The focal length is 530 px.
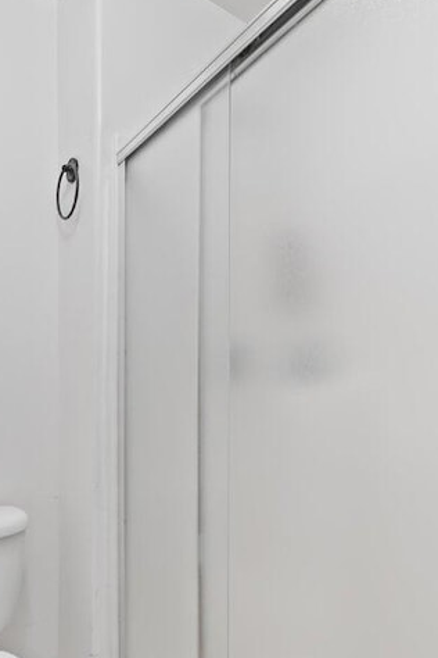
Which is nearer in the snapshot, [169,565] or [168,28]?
[169,565]

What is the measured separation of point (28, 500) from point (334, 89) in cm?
135

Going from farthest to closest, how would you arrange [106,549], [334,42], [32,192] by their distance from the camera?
1. [32,192]
2. [106,549]
3. [334,42]

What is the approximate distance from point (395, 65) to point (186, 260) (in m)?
0.60

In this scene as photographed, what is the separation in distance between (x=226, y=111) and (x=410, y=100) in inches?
18.8

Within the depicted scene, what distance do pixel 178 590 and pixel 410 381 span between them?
2.63 ft

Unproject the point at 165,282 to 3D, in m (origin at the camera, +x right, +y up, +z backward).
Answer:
(-0.14, 0.10, -1.36)

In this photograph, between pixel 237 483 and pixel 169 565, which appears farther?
pixel 169 565

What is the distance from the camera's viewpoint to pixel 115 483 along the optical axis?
1.44m

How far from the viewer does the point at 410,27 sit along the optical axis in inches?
32.4

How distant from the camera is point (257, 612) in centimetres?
96

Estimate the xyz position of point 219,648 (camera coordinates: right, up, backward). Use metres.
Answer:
(0.00, -0.69, -1.05)

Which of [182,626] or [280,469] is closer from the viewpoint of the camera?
[280,469]

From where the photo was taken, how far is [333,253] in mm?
897

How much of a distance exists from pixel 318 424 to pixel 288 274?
276 mm

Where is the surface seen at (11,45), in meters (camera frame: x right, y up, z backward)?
(-0.64, 0.85, -1.72)

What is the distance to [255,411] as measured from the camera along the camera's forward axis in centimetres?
102

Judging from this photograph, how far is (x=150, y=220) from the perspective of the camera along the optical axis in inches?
56.8

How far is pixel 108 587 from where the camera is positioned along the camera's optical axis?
4.59ft

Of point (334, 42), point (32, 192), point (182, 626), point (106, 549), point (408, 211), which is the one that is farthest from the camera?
point (32, 192)

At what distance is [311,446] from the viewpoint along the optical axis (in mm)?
890

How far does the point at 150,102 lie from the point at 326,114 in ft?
2.97

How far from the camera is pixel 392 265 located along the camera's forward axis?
80 centimetres
